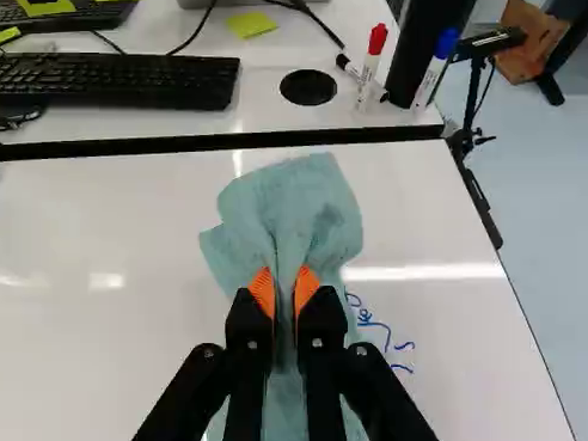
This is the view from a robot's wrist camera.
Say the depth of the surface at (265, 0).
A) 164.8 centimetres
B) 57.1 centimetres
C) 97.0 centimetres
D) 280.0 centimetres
B)
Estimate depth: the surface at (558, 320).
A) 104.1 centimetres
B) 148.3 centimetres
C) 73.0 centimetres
A)
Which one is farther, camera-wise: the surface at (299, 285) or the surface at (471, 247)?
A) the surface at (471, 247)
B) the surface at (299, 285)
A)
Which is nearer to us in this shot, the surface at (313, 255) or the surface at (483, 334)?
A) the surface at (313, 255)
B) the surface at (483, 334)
A)
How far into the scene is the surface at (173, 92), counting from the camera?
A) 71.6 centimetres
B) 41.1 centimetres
B)
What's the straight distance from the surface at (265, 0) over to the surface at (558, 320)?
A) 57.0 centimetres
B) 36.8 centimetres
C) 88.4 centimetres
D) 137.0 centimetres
D)
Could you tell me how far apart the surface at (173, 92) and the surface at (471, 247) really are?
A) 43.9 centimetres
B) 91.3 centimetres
A)
